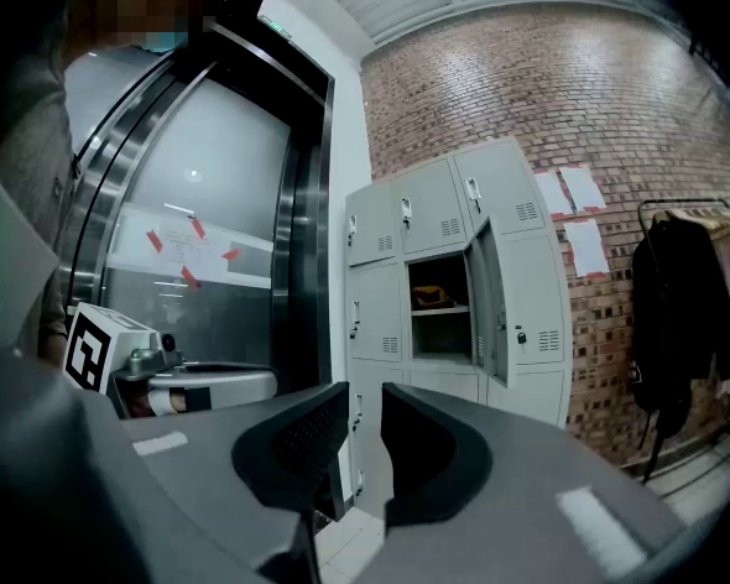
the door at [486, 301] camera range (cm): 48.3
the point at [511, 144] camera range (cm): 53.2
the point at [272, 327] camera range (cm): 81.8
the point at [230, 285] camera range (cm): 68.9
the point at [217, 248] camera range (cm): 65.5
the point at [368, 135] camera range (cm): 156.7
